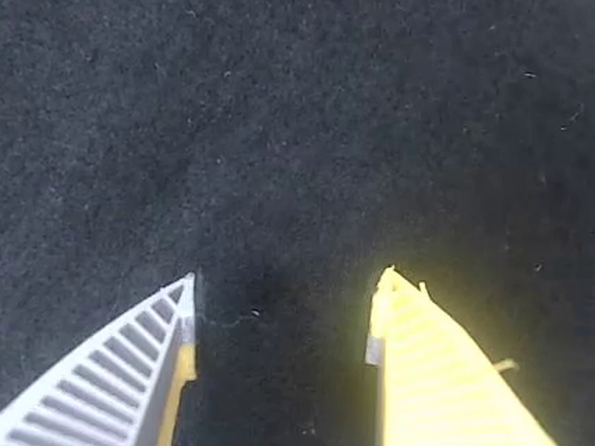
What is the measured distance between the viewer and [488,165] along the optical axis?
159mm

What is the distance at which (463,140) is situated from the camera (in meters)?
0.158

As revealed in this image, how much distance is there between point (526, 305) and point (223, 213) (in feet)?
0.253

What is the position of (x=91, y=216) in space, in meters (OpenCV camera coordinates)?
(-0.047, -0.001, 0.143)

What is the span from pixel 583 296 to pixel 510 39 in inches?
2.61

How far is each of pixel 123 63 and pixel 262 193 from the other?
4.4 cm

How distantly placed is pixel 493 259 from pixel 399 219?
0.084 feet

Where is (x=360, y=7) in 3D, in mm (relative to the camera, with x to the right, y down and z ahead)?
(15, -53, 155)

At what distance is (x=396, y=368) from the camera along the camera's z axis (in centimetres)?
10.4

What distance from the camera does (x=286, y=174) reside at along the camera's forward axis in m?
0.151

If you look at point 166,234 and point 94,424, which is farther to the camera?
point 166,234

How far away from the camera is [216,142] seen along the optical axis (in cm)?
14.8

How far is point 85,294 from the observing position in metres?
0.142

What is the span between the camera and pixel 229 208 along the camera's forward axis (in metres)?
0.148

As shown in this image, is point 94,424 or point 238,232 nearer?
point 94,424

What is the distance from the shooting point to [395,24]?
0.157 metres

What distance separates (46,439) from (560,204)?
13.0 centimetres

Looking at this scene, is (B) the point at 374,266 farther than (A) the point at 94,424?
Yes

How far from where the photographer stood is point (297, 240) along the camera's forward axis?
15.0 cm

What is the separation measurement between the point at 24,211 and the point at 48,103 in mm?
25

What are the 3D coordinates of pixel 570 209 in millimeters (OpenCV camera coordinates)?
(68, -3, 162)
